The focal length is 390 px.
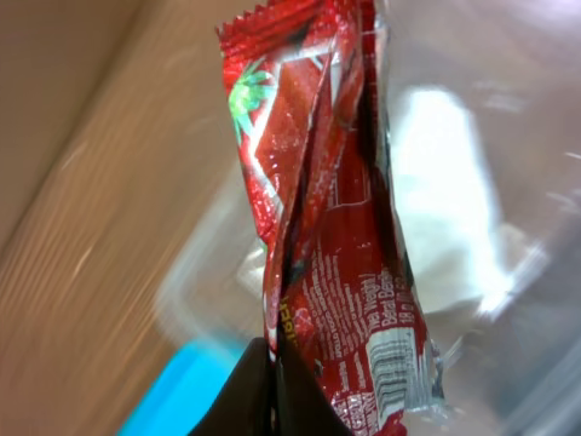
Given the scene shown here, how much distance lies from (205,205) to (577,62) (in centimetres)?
26.8

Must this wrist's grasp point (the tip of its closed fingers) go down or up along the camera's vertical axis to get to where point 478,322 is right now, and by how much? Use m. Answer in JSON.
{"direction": "down", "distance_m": 0.037}

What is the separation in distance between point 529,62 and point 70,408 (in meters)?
0.46

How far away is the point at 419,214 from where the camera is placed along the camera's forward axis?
0.27m

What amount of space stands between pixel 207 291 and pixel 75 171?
0.517ft

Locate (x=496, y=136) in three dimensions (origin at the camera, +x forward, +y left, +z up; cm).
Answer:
(26.3, -13.5, 5.4)

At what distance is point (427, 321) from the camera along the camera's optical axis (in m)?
0.28

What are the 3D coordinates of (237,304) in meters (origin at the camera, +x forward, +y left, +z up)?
(0.306, 0.042, -0.068)

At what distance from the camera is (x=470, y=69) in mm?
264

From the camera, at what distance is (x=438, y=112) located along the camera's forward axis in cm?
26.9

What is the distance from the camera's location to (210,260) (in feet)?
1.01

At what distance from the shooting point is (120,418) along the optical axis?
33.5 cm

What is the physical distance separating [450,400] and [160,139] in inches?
11.46

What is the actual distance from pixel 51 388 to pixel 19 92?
261 mm

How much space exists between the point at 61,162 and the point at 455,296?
13.25 inches

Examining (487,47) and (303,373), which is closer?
(303,373)

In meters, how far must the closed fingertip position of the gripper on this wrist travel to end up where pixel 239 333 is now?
0.22

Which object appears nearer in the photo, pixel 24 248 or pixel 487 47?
pixel 487 47

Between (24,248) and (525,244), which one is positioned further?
(24,248)

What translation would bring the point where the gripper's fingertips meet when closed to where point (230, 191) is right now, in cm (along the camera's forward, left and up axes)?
(20.8, 4.2, 5.5)

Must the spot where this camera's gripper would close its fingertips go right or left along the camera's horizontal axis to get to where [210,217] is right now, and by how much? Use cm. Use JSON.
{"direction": "left", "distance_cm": 5.9}

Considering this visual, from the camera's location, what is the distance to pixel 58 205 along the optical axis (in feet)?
1.11

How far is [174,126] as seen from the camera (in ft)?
1.02

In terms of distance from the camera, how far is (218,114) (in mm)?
302

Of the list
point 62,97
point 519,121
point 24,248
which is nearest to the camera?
point 519,121

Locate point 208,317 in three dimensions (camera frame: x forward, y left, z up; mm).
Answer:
(312, 66, -80)

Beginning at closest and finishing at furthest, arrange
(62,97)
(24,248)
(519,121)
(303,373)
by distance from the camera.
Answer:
(303,373) → (519,121) → (62,97) → (24,248)
